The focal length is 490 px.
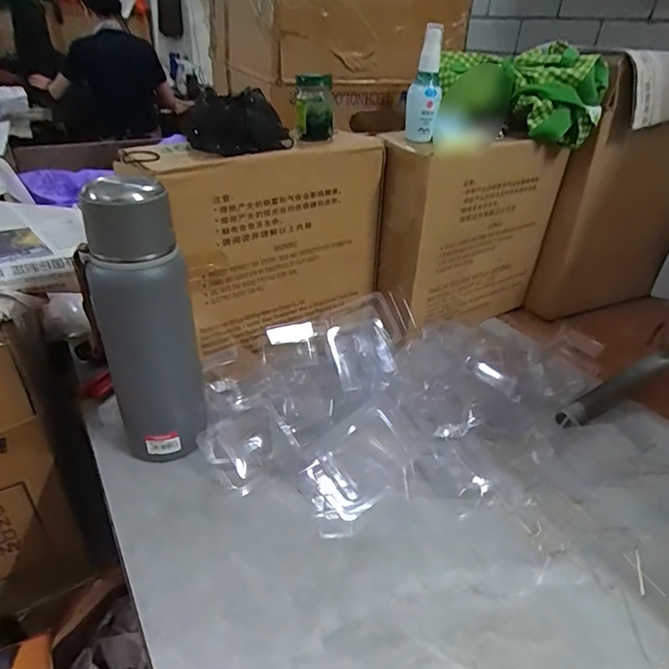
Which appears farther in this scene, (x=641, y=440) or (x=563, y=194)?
(x=563, y=194)

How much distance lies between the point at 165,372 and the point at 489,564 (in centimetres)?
34.7

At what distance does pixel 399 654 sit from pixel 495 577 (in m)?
0.11

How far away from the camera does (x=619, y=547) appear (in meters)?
0.44

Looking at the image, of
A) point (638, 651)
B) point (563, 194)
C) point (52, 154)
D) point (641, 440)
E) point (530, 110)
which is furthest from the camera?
point (52, 154)

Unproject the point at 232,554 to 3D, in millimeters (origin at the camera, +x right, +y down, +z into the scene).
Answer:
(-89, 190, 419)

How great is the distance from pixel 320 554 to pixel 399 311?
33.5 centimetres

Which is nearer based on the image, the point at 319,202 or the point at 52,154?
the point at 319,202

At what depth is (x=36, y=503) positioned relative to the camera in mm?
621

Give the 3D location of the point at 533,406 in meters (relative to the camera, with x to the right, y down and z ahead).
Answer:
(0.231, 0.084, 0.562)

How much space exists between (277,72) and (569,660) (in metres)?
0.76

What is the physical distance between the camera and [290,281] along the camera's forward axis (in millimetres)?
600

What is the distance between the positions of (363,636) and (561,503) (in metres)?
0.24

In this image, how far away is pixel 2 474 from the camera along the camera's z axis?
1.881ft

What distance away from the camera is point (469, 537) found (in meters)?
0.45

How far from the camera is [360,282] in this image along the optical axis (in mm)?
658

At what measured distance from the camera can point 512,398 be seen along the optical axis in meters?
0.56

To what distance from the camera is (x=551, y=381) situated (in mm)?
594

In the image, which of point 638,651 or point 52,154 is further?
point 52,154

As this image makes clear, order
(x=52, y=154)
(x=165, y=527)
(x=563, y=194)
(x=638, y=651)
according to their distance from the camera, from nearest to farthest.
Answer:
(x=638, y=651) → (x=165, y=527) → (x=563, y=194) → (x=52, y=154)

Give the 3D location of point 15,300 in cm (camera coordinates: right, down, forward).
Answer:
(-31.8, -3.4, 48.4)

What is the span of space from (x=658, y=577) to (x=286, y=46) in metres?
0.76

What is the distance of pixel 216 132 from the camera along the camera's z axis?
49.2cm
